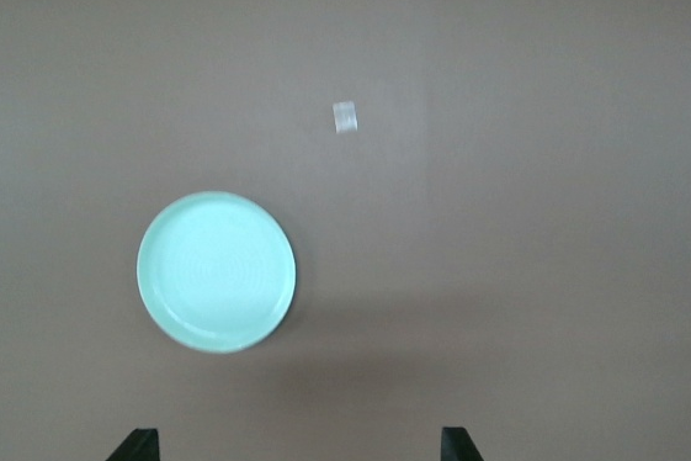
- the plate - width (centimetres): 18.7
